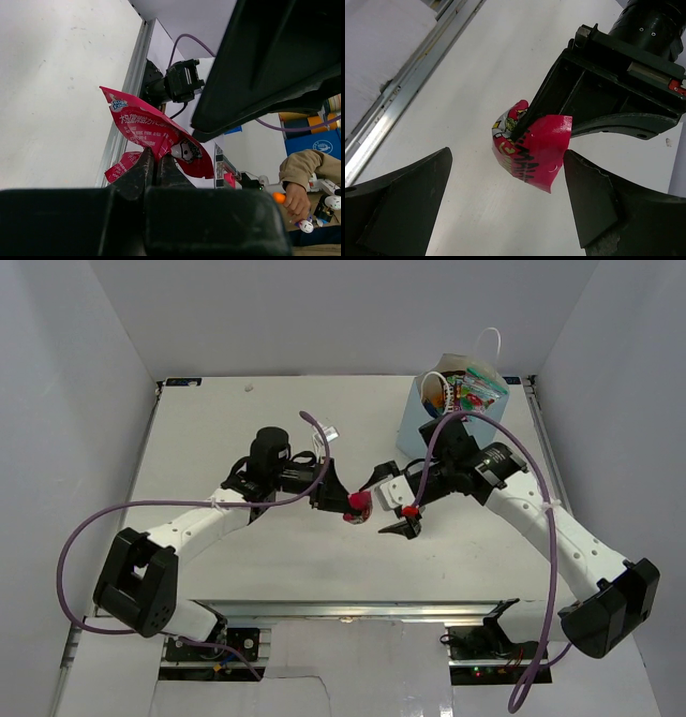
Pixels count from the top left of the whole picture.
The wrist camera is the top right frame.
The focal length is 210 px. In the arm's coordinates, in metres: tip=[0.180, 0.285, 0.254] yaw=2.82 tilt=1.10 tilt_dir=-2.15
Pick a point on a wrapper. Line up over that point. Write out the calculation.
Wrapper: at (531, 146)
Spot straight below the gripper: (499, 154)
Offset right in the picture ≈ 0.017 m
Offset up in the picture ≈ 0.006 m
Picture right, in the arm's axes = (cos(yaw), sin(yaw)) = (cos(2.82), sin(2.82)) = (-0.949, 0.316)
Picture up, in the arm's axes = (-sin(yaw), cos(yaw)) = (-0.316, -0.949)
Move = offset right × picture right + offset up × picture up = 0.017 × (-0.949, 0.316) + 0.006 × (-0.316, -0.949) = (-0.018, 0.000) m
Goal = tip + move = (0.180, 0.285) + (-0.018, 0.000) = (0.162, 0.285) m
Length of the move = √((-0.018)² + 0.000²) = 0.018 m
Already lined up (within 0.02 m)? 0.018 < 0.02, so yes
